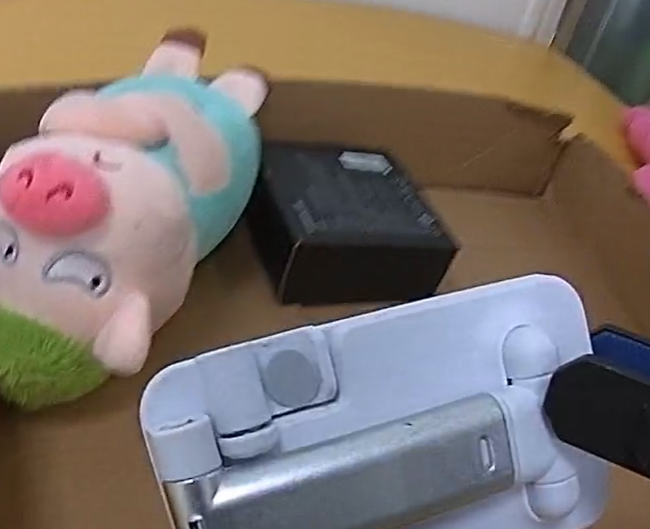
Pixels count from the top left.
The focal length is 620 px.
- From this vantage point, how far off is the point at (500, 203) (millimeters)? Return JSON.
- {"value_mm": 466}
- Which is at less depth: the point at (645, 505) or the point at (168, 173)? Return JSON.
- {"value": "point at (168, 173)"}
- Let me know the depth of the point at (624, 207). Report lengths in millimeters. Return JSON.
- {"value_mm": 412}
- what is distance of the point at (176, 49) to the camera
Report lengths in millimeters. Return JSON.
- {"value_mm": 309}
